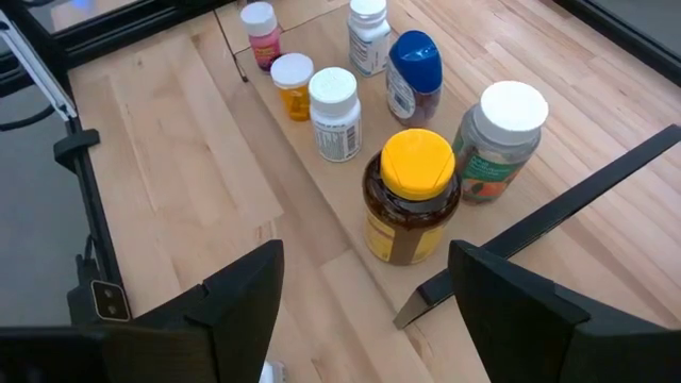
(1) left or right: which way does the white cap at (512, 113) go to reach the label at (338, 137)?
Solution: Left
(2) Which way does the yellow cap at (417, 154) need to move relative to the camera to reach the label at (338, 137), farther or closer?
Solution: Farther
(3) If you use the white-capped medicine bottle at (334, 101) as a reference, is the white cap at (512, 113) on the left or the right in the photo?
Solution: Right
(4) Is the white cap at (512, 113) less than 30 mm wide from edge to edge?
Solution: Nope
